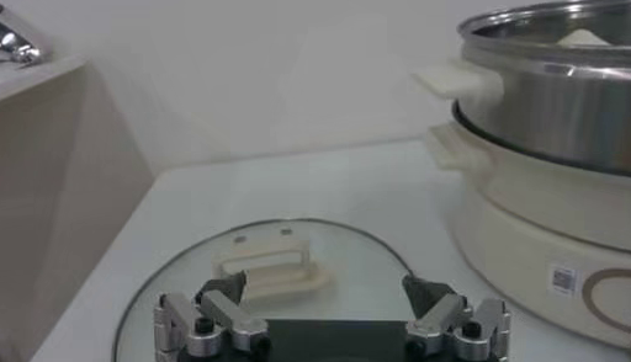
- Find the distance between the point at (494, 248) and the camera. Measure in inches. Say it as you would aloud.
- Fourteen inches
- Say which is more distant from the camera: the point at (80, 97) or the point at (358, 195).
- The point at (80, 97)
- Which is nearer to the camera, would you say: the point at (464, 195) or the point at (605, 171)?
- The point at (605, 171)
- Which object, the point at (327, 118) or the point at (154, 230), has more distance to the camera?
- The point at (327, 118)
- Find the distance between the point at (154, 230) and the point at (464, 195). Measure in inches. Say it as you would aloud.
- Fifteen inches
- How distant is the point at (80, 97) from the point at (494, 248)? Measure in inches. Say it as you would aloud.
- Twenty-six inches
